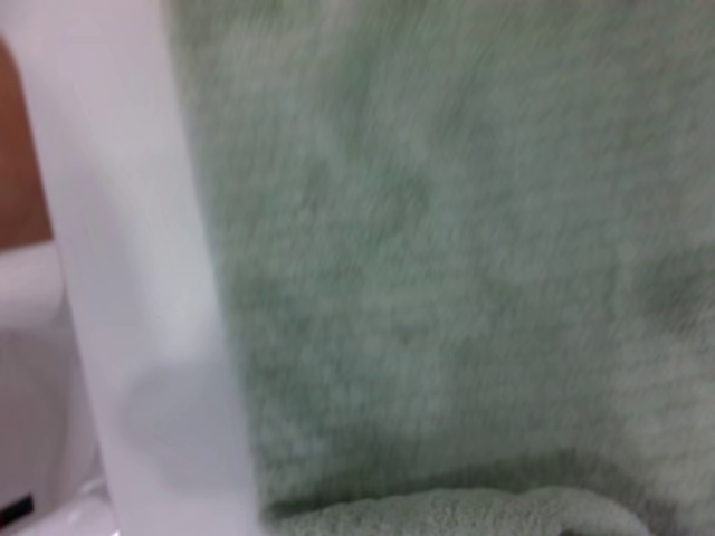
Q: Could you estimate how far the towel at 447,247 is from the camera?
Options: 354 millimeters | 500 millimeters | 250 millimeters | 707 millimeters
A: 250 millimeters
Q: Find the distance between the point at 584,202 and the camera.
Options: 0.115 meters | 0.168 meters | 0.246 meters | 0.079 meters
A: 0.246 meters
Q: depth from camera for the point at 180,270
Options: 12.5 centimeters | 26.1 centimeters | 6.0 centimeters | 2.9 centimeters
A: 26.1 centimeters
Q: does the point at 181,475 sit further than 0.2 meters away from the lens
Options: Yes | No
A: Yes
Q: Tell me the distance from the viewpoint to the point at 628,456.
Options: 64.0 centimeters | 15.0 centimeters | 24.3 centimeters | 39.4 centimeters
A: 24.3 centimeters
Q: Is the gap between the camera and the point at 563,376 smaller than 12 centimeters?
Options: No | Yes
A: No
